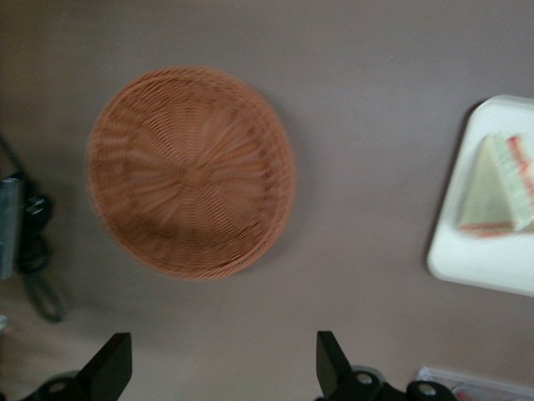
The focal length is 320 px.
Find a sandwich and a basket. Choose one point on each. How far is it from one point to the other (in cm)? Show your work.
Sandwich: at (496, 188), depth ≈ 43.5 cm
Basket: at (192, 172), depth ≈ 48.5 cm
Difference across the image ≈ 42.4 cm
Depth difference = 48.5 - 43.5 = 5.0 cm
Total distance = √(difference across the image² + depth difference²) = √(42.4² + 5.0²) = 42.7 cm
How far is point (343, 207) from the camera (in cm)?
49.0
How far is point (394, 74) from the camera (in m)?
0.445
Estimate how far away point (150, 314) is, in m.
0.557
